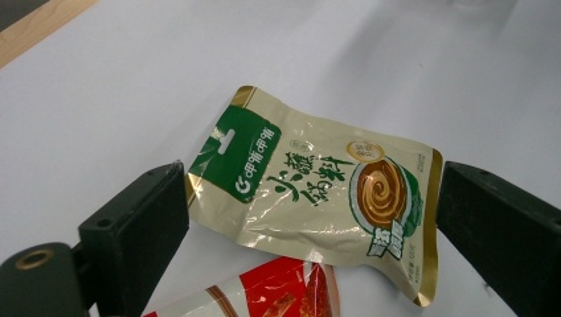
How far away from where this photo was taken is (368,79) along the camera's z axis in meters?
0.27

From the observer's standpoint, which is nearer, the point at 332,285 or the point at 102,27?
the point at 332,285

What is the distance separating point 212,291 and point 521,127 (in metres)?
0.28

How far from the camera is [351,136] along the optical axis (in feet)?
0.80

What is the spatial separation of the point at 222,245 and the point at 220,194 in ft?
0.14

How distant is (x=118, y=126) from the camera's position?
25.7 cm

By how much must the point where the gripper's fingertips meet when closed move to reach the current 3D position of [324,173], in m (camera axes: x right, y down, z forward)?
(0.024, 0.004, 0.105)

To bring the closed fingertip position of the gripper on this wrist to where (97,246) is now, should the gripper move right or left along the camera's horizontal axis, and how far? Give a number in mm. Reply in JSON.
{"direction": "left", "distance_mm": 48}

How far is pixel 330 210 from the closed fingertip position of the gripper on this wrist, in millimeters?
89

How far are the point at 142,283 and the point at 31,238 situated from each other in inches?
8.43

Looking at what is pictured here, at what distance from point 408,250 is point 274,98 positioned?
156mm

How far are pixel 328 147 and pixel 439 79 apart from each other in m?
0.13

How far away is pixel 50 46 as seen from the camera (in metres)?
0.30

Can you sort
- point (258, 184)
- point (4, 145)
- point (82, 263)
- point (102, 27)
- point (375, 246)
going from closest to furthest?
point (82, 263) < point (375, 246) < point (258, 184) < point (4, 145) < point (102, 27)

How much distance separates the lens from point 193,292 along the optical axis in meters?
0.20

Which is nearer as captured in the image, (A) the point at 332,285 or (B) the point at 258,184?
(A) the point at 332,285

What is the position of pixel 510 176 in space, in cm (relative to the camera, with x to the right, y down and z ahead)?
(18.3, 1.4, 22.7)

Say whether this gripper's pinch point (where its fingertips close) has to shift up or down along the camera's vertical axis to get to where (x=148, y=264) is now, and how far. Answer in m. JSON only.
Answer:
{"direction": "down", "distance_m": 0.020}

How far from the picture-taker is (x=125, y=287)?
6.3 centimetres

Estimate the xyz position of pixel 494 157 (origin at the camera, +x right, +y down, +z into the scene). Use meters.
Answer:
(0.175, -0.001, 0.234)

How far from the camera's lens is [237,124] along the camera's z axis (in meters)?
0.23

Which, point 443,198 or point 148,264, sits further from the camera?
point 443,198

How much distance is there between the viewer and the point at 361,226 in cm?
18.3

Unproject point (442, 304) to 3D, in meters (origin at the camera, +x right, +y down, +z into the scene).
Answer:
(0.107, 0.097, 0.189)

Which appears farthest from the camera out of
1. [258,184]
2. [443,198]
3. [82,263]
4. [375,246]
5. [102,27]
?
[102,27]

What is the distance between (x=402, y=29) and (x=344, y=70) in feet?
0.28

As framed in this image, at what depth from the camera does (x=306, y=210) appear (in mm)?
199
